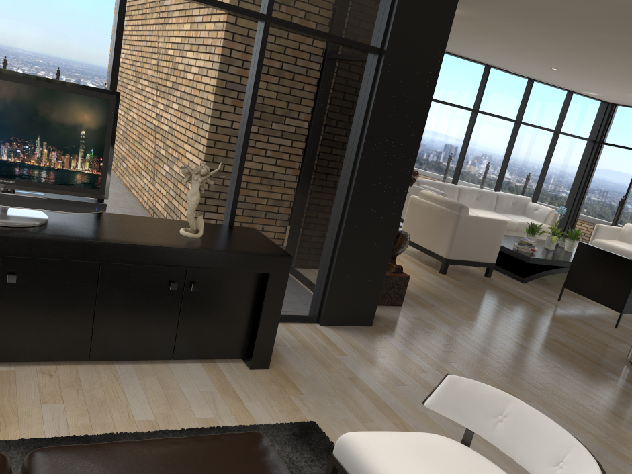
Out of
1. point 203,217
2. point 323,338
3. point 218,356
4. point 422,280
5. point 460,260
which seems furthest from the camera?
point 460,260

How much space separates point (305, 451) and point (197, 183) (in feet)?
5.15

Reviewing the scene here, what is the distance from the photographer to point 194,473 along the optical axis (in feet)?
5.69

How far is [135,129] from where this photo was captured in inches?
143

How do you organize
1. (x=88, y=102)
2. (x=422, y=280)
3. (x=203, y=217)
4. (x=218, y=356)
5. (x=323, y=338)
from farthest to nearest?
(x=422, y=280) → (x=323, y=338) → (x=203, y=217) → (x=218, y=356) → (x=88, y=102)

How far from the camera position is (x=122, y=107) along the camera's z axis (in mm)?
3562

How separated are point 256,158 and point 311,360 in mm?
1404

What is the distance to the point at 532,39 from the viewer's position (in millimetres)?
6606

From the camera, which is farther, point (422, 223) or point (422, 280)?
point (422, 223)

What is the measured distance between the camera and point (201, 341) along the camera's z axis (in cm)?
345

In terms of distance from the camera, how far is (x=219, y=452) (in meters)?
1.88

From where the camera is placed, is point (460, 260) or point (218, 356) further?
point (460, 260)

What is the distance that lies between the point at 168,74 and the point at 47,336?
1687 mm

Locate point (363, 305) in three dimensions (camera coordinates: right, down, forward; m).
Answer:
(0.37, 0.55, 4.70)

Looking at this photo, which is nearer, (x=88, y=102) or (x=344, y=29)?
(x=88, y=102)

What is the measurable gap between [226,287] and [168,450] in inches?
64.6

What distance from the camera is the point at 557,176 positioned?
11.1 meters

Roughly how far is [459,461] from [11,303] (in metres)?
2.24

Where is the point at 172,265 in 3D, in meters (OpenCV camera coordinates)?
(-0.76, 0.15, 3.14)

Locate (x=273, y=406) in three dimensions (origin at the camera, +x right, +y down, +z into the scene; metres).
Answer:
(-0.24, 0.93, 3.19)

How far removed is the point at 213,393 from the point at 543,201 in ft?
30.9

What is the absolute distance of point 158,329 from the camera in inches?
130

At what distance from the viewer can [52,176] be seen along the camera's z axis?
3.04 meters
